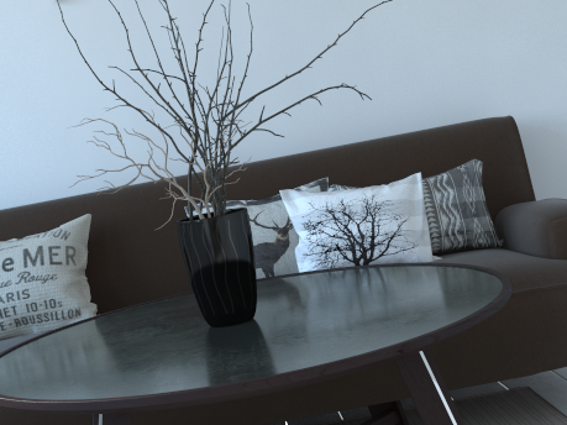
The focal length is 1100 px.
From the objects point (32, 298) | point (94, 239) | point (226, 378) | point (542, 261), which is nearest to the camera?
point (226, 378)

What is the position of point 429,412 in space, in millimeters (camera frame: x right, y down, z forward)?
(305, 420, 2376)

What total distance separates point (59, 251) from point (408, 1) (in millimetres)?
1543

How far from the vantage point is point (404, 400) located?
3.61 meters

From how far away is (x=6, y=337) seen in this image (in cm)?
344

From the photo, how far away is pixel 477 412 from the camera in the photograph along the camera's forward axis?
11.0 feet

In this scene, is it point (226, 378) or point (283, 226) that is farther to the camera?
point (283, 226)

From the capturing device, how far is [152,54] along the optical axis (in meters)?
3.91

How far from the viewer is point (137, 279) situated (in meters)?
3.67

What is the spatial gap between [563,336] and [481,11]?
1.39 m

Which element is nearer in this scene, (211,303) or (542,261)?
(211,303)

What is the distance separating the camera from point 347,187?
3.63 metres

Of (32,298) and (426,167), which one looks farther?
(426,167)

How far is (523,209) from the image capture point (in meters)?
3.53

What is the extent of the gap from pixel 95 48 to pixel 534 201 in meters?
1.60

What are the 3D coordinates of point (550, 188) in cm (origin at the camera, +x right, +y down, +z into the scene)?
(96, -9, 407)

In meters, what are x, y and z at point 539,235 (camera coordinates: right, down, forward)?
(0.75, 0.06, 3.32)

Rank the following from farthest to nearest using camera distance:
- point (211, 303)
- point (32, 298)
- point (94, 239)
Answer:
point (94, 239) > point (32, 298) > point (211, 303)

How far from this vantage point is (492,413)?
331 cm

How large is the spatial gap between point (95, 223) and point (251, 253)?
1.16m

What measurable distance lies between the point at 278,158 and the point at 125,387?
170 cm

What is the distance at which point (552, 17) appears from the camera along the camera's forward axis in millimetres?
4025

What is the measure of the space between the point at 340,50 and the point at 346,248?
2.93 ft
